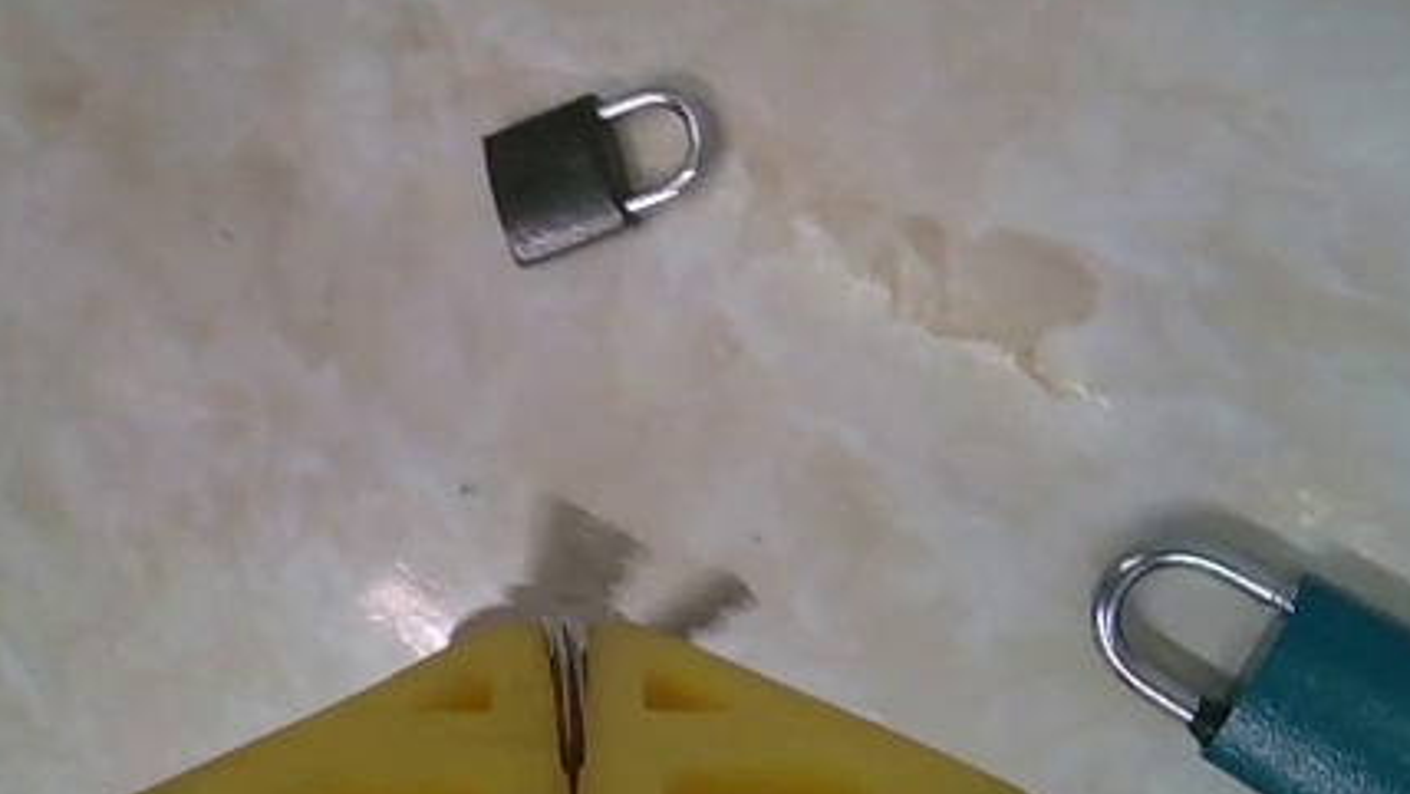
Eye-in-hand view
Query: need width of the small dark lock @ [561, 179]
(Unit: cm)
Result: About 3.0 centimetres.
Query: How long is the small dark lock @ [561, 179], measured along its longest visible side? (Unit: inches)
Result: About 1.9 inches.
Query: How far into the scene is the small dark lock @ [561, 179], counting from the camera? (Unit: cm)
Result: About 28.5 centimetres.
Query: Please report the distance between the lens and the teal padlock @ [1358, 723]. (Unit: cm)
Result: About 21.2 centimetres.
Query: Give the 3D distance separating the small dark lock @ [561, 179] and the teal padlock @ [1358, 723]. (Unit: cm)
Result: About 17.6 centimetres.
